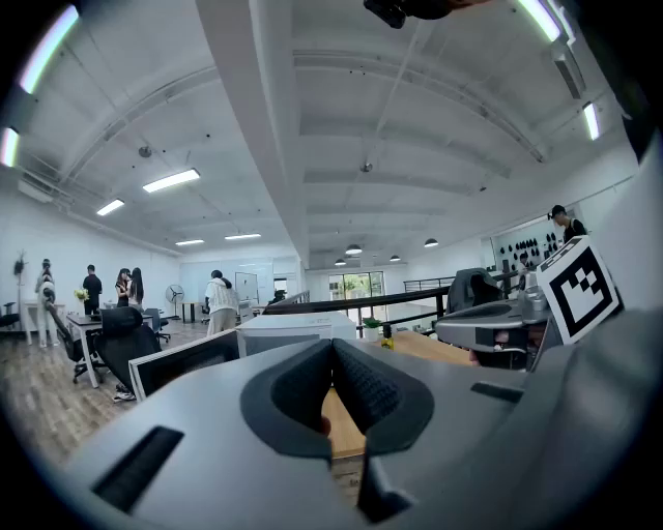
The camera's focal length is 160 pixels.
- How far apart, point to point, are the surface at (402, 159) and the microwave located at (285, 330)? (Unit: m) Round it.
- I get 4.4 m.
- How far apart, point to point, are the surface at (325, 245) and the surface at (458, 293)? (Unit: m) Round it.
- I get 6.2 m.
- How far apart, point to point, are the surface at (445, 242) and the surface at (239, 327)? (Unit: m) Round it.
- I get 8.2 m.
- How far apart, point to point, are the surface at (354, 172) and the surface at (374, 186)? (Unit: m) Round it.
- I get 0.8 m.
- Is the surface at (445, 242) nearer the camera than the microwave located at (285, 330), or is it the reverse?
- Looks like the microwave located at (285, 330).
